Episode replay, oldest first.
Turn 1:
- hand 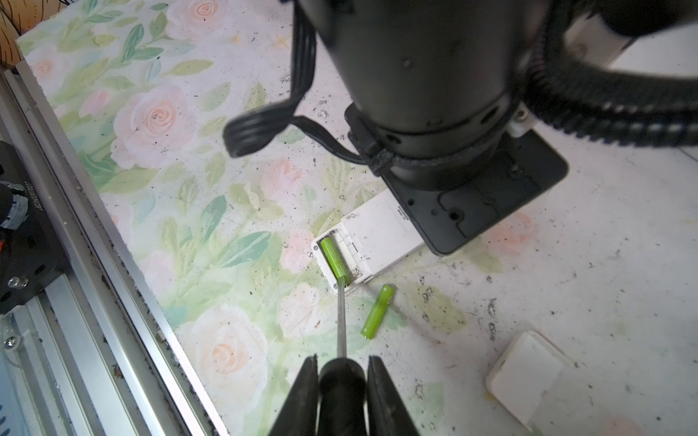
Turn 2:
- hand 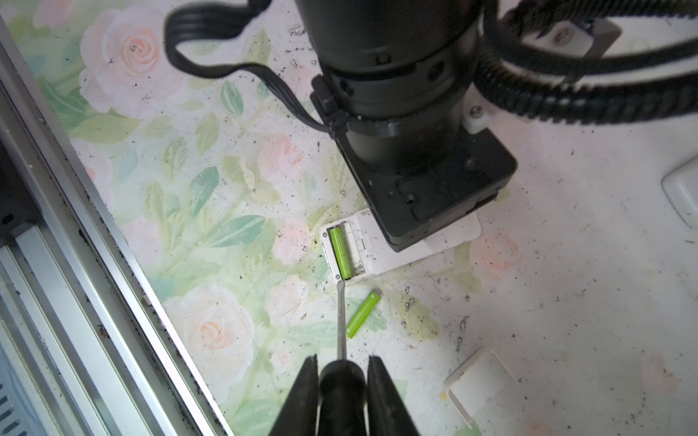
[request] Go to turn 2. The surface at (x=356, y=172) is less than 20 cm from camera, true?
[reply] Yes
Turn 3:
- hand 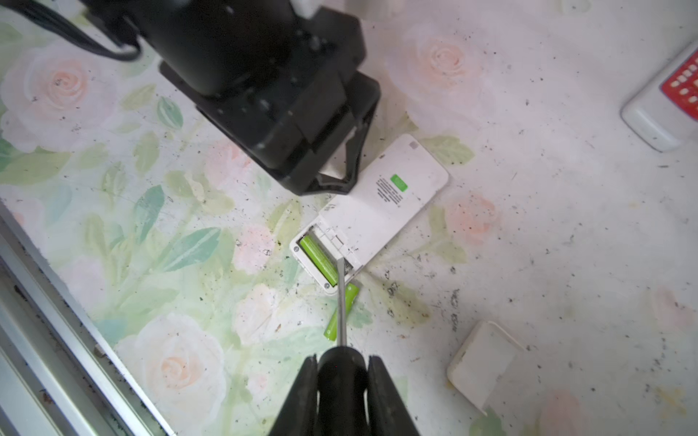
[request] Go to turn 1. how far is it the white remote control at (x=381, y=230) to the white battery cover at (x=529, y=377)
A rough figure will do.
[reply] Best guess: 15 cm.
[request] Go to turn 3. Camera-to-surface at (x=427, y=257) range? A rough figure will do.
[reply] 21 cm, roughly.
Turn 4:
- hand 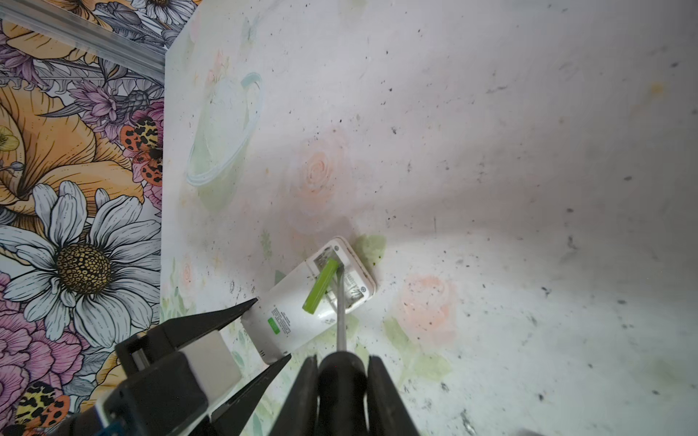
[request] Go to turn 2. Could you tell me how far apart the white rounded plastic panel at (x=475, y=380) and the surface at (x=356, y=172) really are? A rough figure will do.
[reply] ~21 cm
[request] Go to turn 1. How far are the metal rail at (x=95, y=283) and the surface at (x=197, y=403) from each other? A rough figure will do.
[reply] Somewhere around 15 cm.
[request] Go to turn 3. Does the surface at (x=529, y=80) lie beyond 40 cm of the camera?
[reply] No
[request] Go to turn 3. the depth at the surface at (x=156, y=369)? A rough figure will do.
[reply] I'd say 19 cm.
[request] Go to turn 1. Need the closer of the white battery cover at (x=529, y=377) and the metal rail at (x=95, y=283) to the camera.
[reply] The white battery cover.
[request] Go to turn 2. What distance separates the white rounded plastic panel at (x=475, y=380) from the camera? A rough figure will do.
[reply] 22 cm or so.
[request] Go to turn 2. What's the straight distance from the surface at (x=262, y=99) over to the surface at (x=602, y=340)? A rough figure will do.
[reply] Around 39 cm, point to point.
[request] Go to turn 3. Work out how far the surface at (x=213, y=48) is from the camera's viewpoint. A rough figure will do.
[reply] Somewhere near 9 cm.
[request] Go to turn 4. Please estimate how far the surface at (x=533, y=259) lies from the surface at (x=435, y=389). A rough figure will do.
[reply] Just about 10 cm.
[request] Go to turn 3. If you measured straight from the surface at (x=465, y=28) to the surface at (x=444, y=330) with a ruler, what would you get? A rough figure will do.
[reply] About 28 cm.
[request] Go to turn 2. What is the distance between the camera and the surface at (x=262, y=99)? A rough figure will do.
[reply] Close to 24 cm.
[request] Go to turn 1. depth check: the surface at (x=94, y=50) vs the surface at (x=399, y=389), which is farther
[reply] The more distant is the surface at (x=94, y=50).
